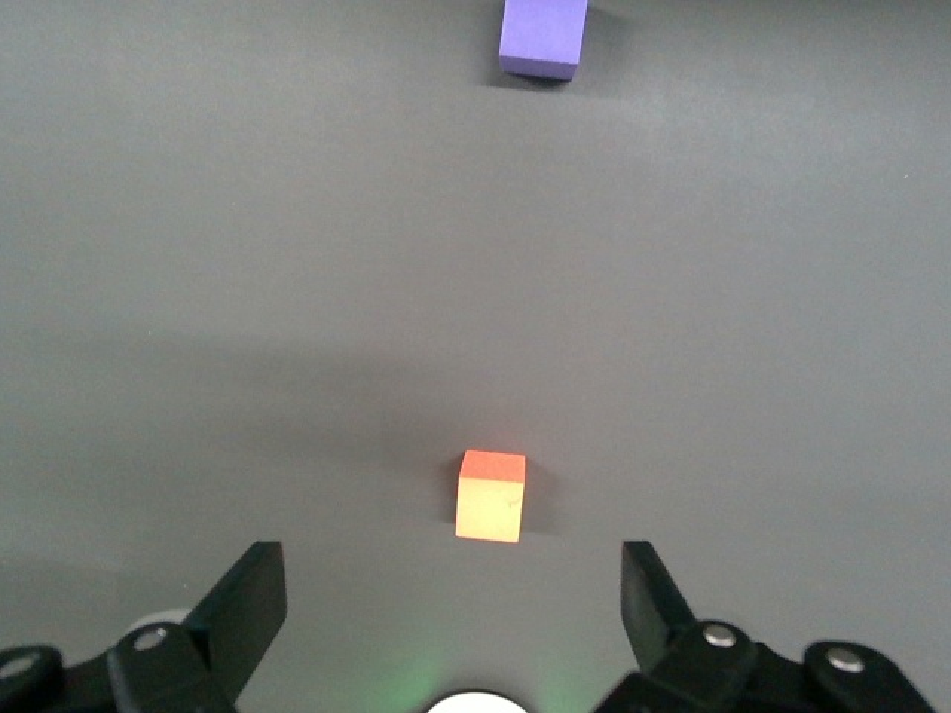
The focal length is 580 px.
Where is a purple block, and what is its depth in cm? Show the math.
Position in the image: (546, 36)
Endpoints: (501, 33), (581, 41)
Span in pixels = √((581 - 501)² + (41 - 33)²) = 80 px
True span ≈ 6.1 cm
Distance = focal length · true span / span in pixels = 580 · 6.1 / 80 = 44.2 cm
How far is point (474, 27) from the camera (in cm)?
48.6
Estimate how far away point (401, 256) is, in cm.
53.9
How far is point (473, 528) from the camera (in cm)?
53.8
